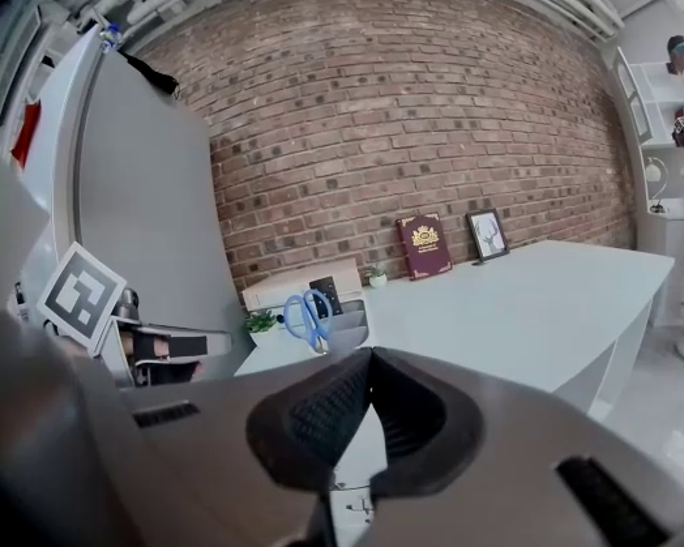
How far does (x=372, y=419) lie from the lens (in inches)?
8.76

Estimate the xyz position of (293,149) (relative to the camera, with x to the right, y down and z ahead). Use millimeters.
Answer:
(-202, -469, 672)

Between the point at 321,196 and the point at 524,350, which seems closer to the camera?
the point at 524,350

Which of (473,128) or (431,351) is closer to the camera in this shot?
(431,351)

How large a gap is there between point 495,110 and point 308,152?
2.927ft

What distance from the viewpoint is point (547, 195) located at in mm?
632

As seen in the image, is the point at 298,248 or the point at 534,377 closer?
the point at 534,377

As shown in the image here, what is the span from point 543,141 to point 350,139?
1032 millimetres

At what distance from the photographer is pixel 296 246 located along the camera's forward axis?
75.7 cm

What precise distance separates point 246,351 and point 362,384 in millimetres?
761

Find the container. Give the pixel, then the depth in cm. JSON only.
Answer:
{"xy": [341, 330], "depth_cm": 30.5}

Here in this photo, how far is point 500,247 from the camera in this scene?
2.143 ft

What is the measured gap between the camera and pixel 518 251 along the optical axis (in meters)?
0.654

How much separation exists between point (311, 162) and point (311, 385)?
770mm

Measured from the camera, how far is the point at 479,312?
1.230 feet

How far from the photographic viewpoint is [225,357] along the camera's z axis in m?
0.587

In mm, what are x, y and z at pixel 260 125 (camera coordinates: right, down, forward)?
(-350, -579, 654)

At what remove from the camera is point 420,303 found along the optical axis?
1.652 ft
